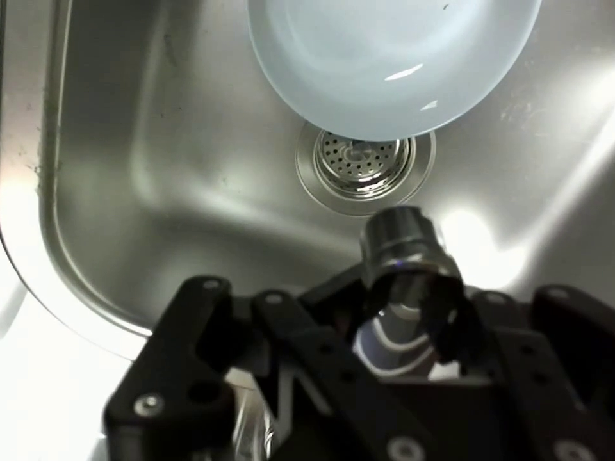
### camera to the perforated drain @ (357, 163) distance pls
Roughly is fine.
43 cm

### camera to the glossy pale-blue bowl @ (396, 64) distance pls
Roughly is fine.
37 cm

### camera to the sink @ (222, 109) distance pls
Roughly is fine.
39 cm

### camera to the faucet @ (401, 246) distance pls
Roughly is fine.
13 cm

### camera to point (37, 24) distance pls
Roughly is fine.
21 cm

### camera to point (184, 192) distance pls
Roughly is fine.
41 cm

